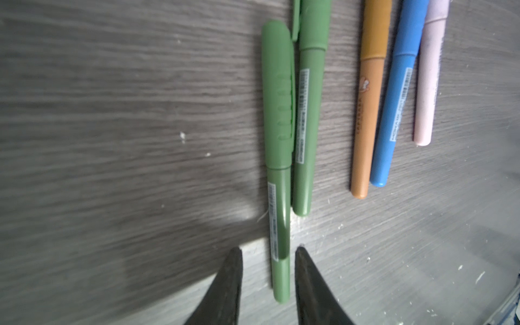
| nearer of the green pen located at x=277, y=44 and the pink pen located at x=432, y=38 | the green pen |
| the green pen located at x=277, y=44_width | 1.3 cm |
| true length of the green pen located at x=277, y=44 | 13.8 cm |
